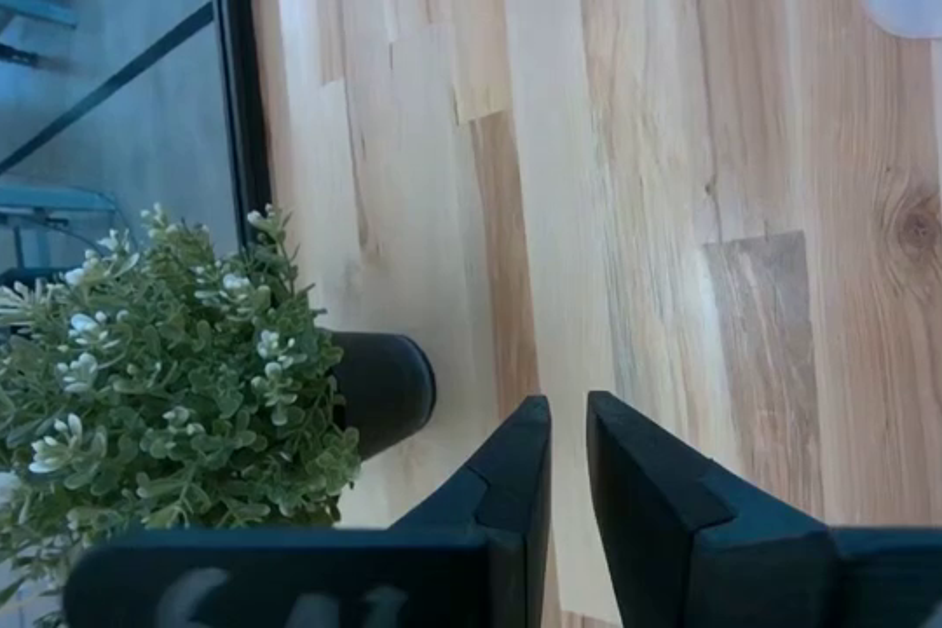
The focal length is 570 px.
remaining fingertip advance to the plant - 6.9 centimeters.
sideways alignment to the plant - 13.5 centimeters to the left.
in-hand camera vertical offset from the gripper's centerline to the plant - 4.0 centimeters down.
